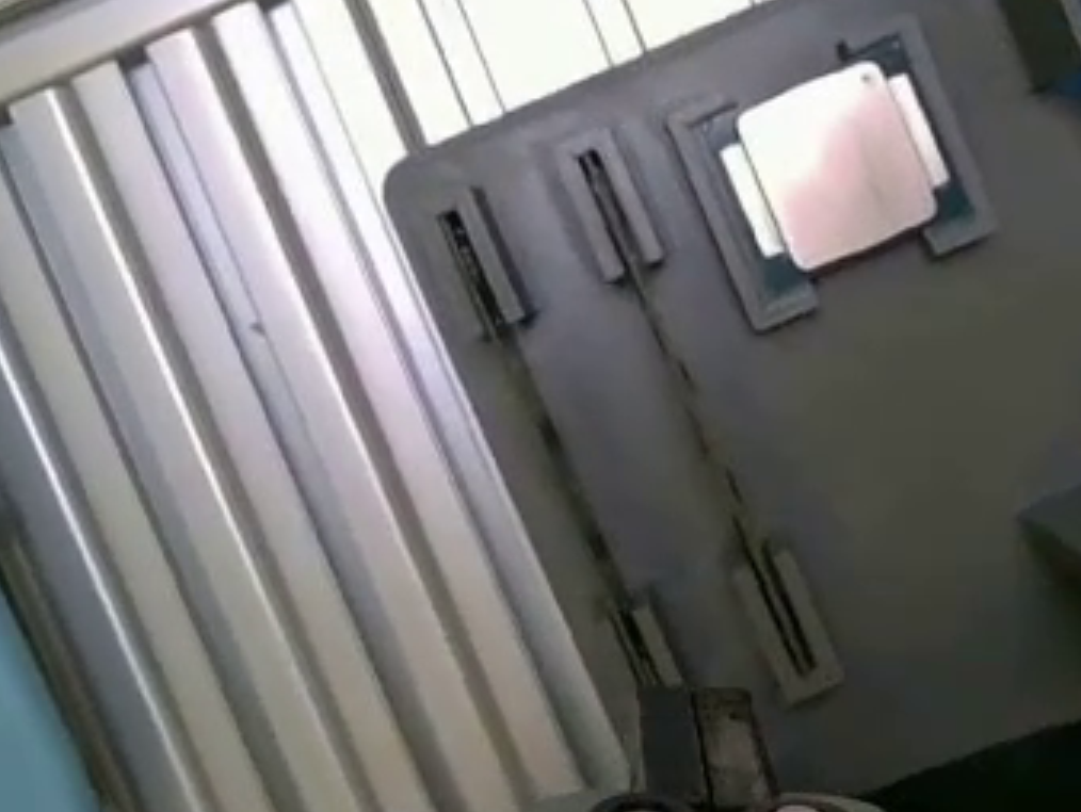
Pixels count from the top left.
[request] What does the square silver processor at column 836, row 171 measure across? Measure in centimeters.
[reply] 5
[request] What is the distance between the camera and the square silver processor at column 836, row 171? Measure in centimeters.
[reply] 30
